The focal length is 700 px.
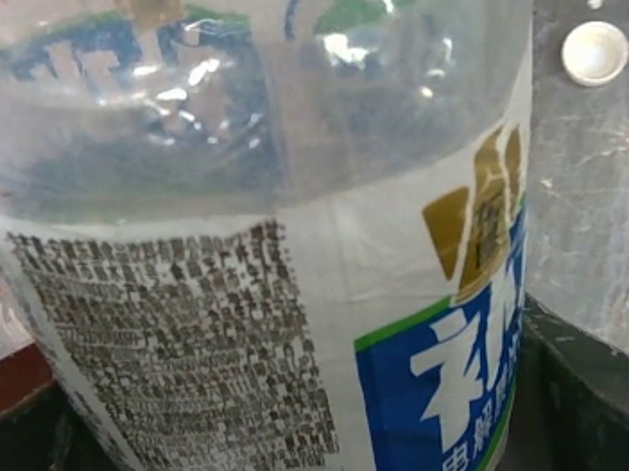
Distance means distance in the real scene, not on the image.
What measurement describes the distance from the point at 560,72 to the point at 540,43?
19 millimetres

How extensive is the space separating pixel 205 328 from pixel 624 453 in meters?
0.042

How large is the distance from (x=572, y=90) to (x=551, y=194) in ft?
0.182

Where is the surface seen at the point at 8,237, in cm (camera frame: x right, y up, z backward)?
(-2.7, 0.0, -6.1)

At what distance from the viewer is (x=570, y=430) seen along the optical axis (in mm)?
84

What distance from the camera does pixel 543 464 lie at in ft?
0.312

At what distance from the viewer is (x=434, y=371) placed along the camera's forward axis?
0.066 meters

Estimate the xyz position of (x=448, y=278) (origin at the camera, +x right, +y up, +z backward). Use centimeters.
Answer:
(1.2, -0.4, -6.1)

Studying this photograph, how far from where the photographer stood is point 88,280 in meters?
0.060

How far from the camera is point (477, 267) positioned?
0.206 ft

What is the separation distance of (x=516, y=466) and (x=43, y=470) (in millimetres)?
68

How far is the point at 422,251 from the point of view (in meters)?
0.059

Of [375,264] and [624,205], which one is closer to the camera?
[375,264]

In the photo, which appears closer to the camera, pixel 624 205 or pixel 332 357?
pixel 332 357

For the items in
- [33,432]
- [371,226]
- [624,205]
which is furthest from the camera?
[624,205]

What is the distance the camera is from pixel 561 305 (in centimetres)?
36.0

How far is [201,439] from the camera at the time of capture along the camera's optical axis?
71 mm

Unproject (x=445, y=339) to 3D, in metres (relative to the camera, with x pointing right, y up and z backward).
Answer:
(0.012, -0.009, -0.064)

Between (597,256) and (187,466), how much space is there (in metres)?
0.320

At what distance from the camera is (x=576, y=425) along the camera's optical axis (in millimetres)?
82

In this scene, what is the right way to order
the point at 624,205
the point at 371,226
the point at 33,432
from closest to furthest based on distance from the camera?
the point at 371,226 < the point at 33,432 < the point at 624,205

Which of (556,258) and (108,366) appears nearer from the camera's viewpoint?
(108,366)
